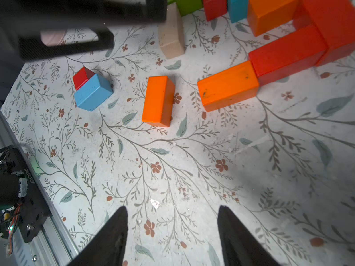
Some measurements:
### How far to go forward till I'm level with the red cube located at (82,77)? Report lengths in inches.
7.9 in

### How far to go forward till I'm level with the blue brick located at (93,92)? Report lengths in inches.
7.0 in

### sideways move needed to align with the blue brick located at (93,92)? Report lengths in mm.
left by 133 mm

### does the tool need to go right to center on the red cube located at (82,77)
no

